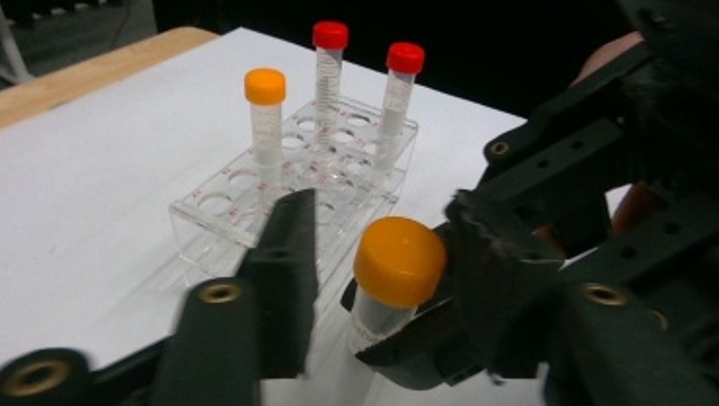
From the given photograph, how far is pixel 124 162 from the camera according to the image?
0.334 metres

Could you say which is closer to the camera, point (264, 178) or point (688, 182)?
point (688, 182)

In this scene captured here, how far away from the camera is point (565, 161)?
0.122 metres

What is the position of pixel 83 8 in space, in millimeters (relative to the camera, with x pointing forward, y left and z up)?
(2058, 1368, 963)

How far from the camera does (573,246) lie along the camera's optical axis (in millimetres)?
142

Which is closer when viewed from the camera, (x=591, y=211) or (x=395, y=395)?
(x=591, y=211)

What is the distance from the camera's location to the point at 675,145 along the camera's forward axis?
0.352ft

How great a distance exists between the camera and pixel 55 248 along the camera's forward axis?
0.263 m

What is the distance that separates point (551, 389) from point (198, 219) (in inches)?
6.92

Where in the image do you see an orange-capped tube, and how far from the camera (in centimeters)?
(264, 114), 21.9 centimeters

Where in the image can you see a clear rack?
(225, 205)

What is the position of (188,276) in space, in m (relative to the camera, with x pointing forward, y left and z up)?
(0.263, 0.108, -0.046)

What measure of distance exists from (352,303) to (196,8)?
4.840 ft

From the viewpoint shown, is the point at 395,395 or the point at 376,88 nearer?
the point at 395,395

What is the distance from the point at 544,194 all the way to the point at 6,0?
240.0 centimetres

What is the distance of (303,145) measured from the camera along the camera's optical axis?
26.4cm

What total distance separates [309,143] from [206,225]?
90mm

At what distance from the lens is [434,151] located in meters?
0.408

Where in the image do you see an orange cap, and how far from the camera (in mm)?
(399, 262), 98 mm

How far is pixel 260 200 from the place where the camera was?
223 millimetres
